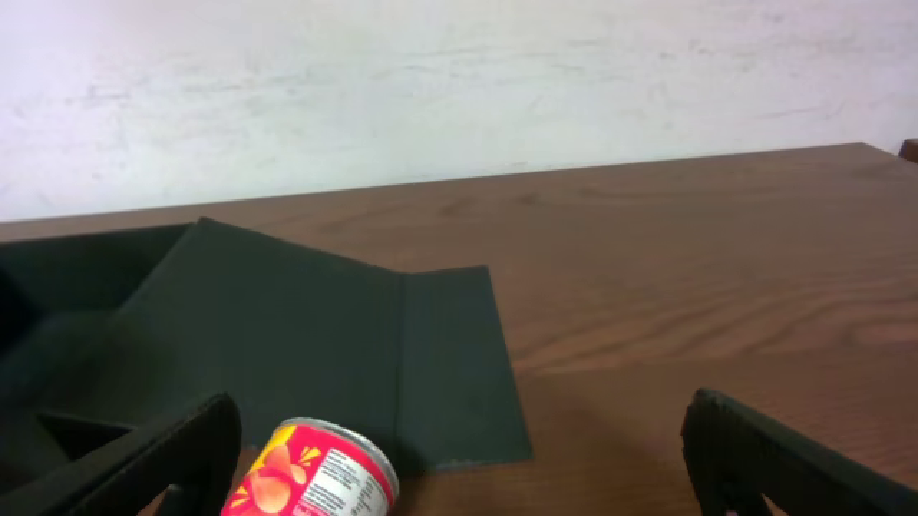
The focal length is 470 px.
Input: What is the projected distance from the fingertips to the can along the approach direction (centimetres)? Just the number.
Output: 6.5
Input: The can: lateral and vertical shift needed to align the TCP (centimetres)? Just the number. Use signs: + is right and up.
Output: [-5.6, -9.0]
